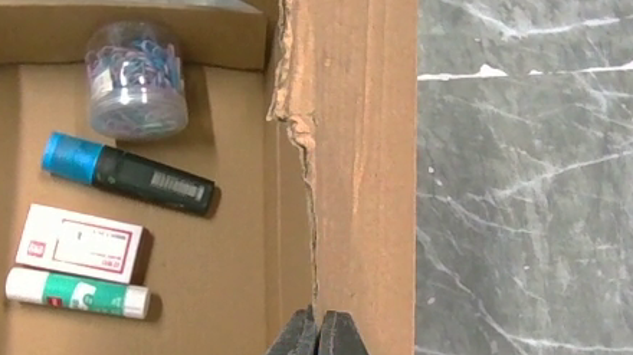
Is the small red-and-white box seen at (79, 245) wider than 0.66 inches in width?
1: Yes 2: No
1

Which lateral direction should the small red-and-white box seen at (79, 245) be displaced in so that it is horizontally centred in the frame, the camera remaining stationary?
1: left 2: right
2

